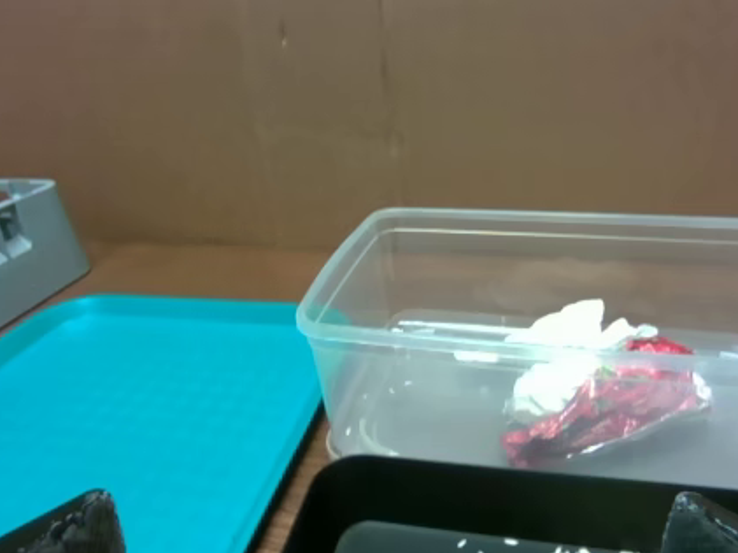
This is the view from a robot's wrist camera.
What's the left-right separation from the fingertips to the red wrapper at column 633, row 395 in mm?
115 millimeters to the right
Along the tool's pointing axis, how far past the tip is the red wrapper at column 633, row 395 in mm?
roughly 158 millimeters
